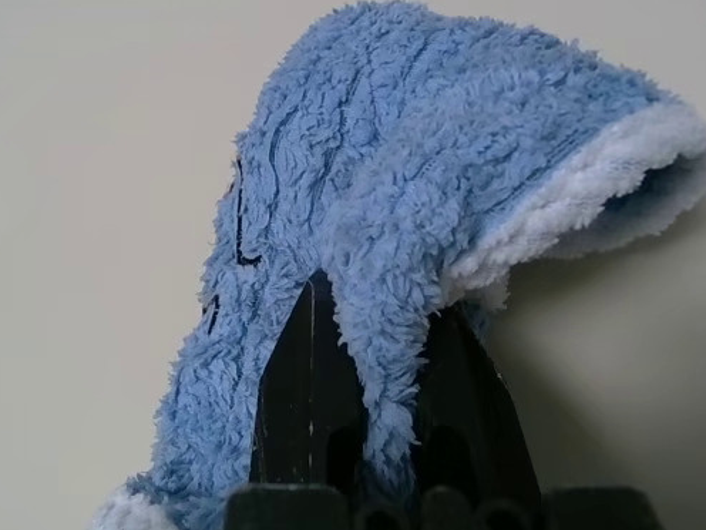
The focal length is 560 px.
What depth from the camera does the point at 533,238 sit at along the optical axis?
0.316 ft

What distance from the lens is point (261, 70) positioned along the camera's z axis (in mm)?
169

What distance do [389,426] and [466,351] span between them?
1.8cm

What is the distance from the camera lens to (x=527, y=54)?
0.331 ft

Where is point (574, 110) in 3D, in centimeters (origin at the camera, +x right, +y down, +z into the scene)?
(3.7, -2.6, 9.4)

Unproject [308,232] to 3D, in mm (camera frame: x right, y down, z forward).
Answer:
(-9, -6, 108)

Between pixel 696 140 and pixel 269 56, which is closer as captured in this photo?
pixel 696 140

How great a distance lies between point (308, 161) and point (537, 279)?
0.064m

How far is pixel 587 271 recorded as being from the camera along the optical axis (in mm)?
133

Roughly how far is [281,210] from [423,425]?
0.050 m

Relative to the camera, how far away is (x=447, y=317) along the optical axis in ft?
0.325

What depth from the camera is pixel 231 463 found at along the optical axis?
0.318ft

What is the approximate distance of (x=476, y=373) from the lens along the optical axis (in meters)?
0.088

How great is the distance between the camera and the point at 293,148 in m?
0.110

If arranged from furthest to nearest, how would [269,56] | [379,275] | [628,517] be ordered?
1. [269,56]
2. [379,275]
3. [628,517]

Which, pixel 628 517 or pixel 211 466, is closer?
pixel 628 517

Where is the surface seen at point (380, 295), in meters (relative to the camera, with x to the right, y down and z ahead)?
(0.004, 0.005, 0.090)

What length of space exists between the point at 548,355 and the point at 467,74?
0.067m

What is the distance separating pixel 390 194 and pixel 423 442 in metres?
0.040

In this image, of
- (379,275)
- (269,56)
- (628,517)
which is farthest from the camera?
(269,56)

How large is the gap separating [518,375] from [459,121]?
0.064 meters

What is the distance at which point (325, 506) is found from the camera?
0.206 feet

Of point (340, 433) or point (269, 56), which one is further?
point (269, 56)
